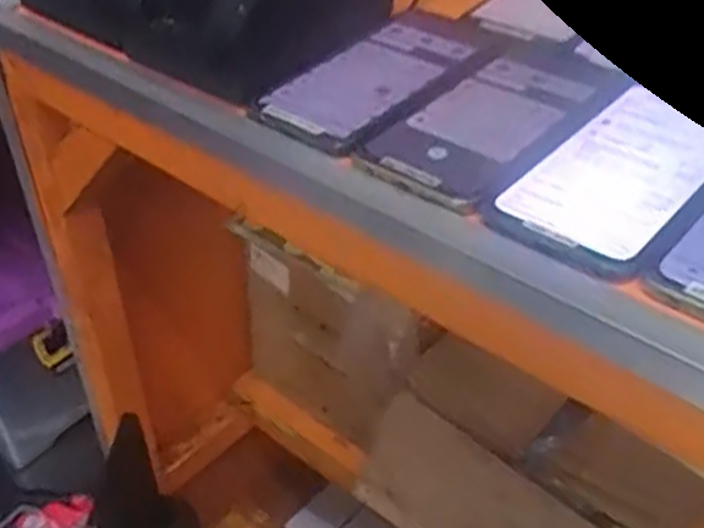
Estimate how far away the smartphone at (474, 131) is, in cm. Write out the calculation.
Edge pixels: (354, 161), (625, 75)
Actual size across the line of sight ≈ 16.0 cm
Apparent size = √((625 − 354)² + (161 − 75)²) = 284 px
Focal length ≈ 850 px
Distance = focal length × actual size / apparent size = 850 × 16.0 / 284 = 47.9 cm
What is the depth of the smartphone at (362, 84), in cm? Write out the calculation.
Edge pixels: (291, 135), (474, 26)
Actual size across the line of sight ≈ 13.1 cm
Apparent size = √((474 − 291)² + (135 − 26)²) = 213 px
Distance = focal length × actual size / apparent size = 850 × 13.1 / 213 = 52.3 cm
